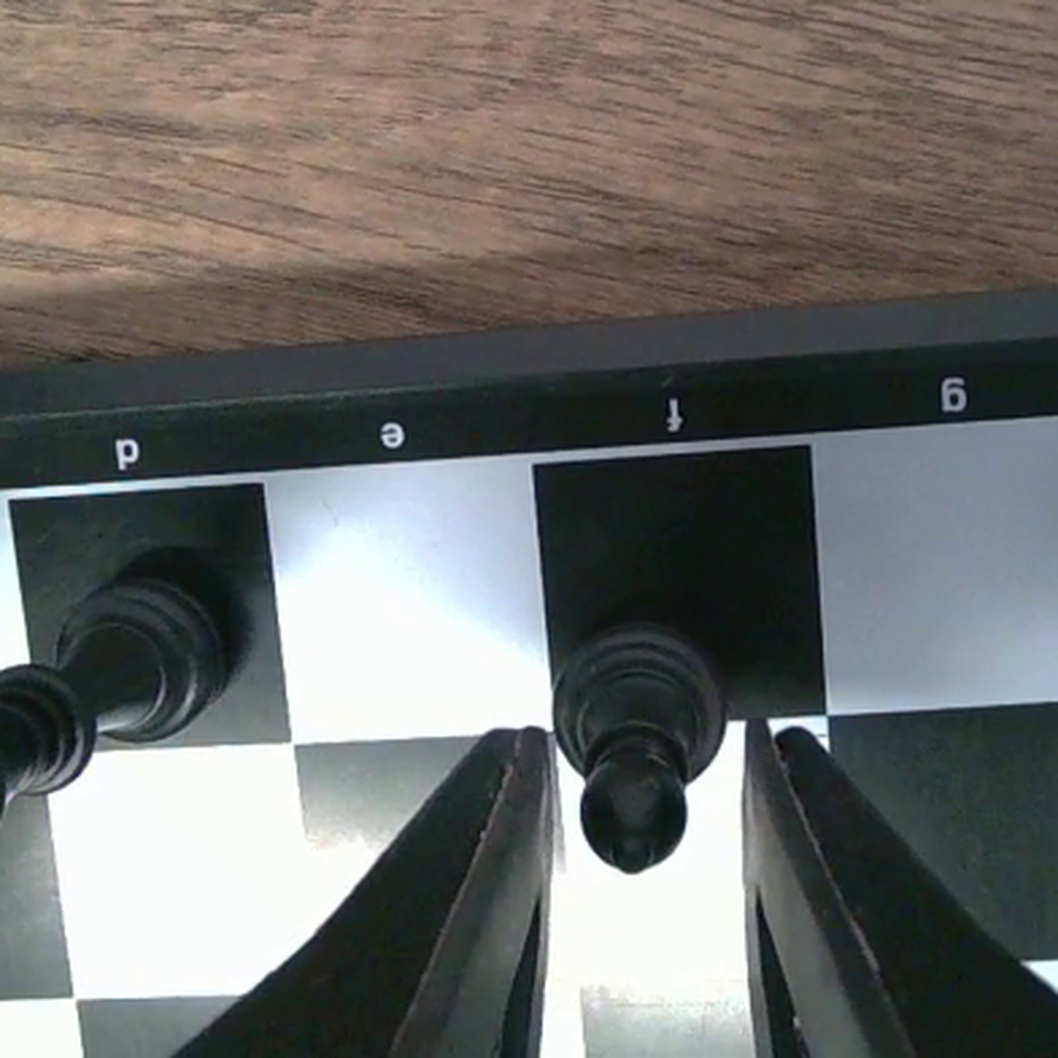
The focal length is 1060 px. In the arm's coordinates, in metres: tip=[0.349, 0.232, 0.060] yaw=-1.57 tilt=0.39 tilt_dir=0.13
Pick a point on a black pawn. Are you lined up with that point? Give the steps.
Black pawn: at (641, 708)
Going straight down, the gripper lands at: (643, 790)
Offset right in the picture ≈ -0.001 m
Offset up in the picture ≈ 0.003 m
Picture right, in the arm's axes = (cos(yaw), sin(yaw)) = (cos(-1.57), sin(-1.57)) = (0.001, -1.000)
Picture up, in the arm's axes = (-sin(yaw), cos(yaw)) = (1.000, 0.001)
Move = offset right · picture right + offset up · picture up = -0.001 · (0.001, -1.000) + 0.003 · (1.000, 0.001) = (0.003, 0.001) m
New position = tip + move = (0.349, 0.232) + (0.003, 0.001) = (0.352, 0.233) m
Distance to move = √(0.003² + 0.001²) = 0.003 m
Lined up (within 0.02 m)? 0.003 < 0.02, so yes
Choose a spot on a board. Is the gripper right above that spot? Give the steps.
Board: at (892, 506)
Going straight down, the gripper lands at: (643, 790)
Offset right in the picture ≈ 0.027 m
Offset up in the picture ≈ 0.023 m
Picture right, in the arm's axes = (cos(yaw), sin(yaw)) = (cos(-1.57), sin(-1.57)) = (0.001, -1.000)
Picture up, in the arm's axes = (-sin(yaw), cos(yaw)) = (1.000, 0.001)
Move = offset right · picture right + offset up · picture up = 0.027 · (0.001, -1.000) + 0.023 · (1.000, 0.001) = (0.023, -0.027) m
New position = tip + move = (0.349, 0.232) + (0.023, -0.027) = (0.372, 0.205) m
Distance to move = √(0.023² + (-0.027)²) = 0.035 m
Lined up (within 0.02 m)? 0.035 ≥ 0.02, so no
